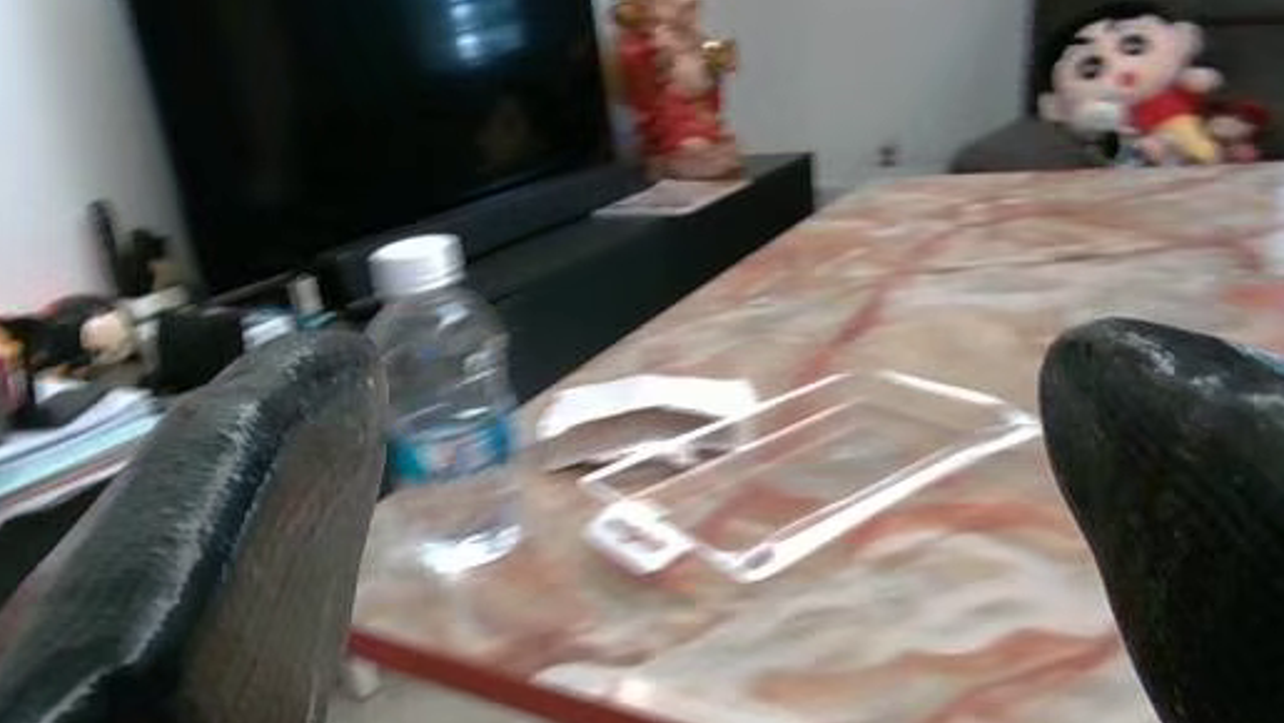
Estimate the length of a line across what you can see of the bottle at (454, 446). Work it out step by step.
Real span ~ 13.4 cm
Opposite edges: (422, 235), (472, 565)
Apparent span = sqrt((472 - 422)**2 + (565 - 235)**2) = 334 px
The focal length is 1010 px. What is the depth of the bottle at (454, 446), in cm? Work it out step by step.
Distance = focal length * real span / apparent span = 1010 * 13.4 / 334 = 40.5 cm
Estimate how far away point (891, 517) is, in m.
0.403
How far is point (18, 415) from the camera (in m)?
0.989
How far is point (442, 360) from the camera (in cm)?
38.3
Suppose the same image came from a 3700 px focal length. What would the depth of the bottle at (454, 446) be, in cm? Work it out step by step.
Distance = focal length * real span / apparent span = 3700 * 13.4 / 334 = 148.4 cm
